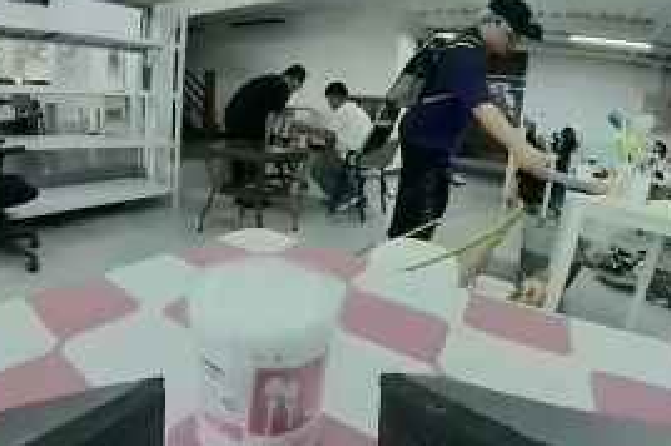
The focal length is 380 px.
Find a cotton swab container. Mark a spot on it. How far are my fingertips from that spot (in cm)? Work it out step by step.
Where the fingertips would meet: at (306, 374), depth ≈ 11.0 cm
Cotton swab container: at (264, 369), depth ≈ 11.7 cm
Forward = object depth - fingertip depth = 11.7 - 11.0 = 0.7 cm
Right of the fingertips ≈ -1.3 cm
Down from the fingertips ≈ 0.2 cm
Straight-line distance = sqrt(forward^2 + right^2 + down^2) = sqrt(0.7^2 + (-1.3)^2 + 0.2^2) = 1.5 cm
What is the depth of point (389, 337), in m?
0.24
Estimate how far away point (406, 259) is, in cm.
120.0
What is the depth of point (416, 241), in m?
1.36
